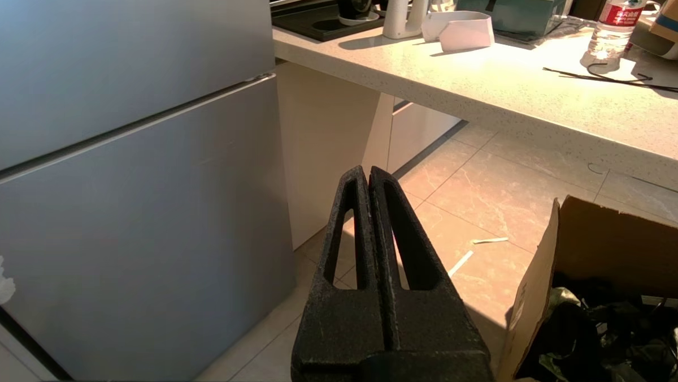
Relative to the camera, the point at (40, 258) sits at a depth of 58 centimeters.
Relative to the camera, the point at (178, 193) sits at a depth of 73 centimeters.
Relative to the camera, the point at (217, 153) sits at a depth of 77 centimeters.
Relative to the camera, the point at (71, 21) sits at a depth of 49 centimeters.
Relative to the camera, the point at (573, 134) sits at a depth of 51 centimeters.
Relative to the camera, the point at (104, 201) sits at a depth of 62 centimeters.
